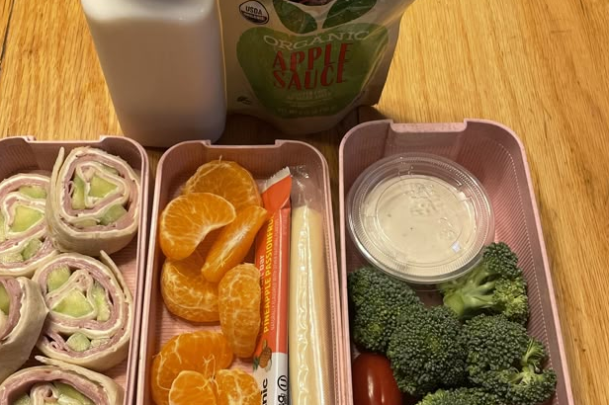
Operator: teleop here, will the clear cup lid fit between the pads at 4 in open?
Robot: yes
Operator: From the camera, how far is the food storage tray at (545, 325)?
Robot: ~14.3 in
